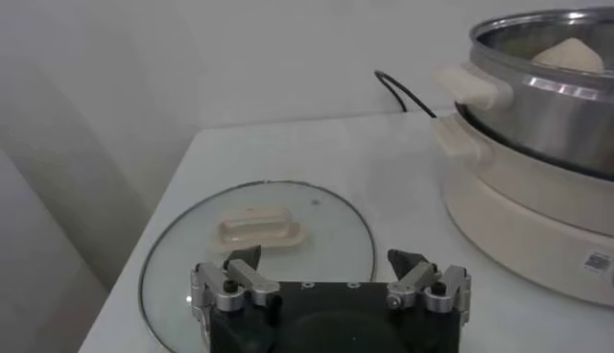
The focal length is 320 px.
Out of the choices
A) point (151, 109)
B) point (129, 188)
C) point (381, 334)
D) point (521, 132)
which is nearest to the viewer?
point (381, 334)

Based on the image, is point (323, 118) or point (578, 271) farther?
point (323, 118)

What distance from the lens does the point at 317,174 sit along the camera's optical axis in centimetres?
52.7

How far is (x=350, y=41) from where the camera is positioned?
1.985 ft

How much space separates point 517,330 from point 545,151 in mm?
174

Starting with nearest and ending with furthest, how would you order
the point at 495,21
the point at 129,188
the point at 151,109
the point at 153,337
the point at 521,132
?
the point at 521,132, the point at 153,337, the point at 495,21, the point at 151,109, the point at 129,188

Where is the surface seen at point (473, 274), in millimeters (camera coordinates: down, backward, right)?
(110, -356, 187)

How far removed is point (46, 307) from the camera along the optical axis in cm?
58.3

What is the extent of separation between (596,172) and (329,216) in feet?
0.92

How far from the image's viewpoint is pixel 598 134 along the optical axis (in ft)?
0.80

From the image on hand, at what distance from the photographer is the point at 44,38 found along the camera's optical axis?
56.0 cm

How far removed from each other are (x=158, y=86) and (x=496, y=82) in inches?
23.08

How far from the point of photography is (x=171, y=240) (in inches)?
16.44

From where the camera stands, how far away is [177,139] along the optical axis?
689mm

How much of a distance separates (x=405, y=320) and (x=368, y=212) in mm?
309

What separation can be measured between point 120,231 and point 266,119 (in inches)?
19.68

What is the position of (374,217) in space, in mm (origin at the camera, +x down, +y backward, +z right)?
(54, -438, 92)

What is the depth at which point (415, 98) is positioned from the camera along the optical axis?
0.54 meters

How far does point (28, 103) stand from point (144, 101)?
8.72 inches

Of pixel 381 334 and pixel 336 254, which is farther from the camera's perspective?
pixel 336 254

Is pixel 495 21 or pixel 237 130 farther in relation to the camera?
pixel 237 130

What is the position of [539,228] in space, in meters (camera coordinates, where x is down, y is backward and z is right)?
(0.049, -0.305, 0.225)

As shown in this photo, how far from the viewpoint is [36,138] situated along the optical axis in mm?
660
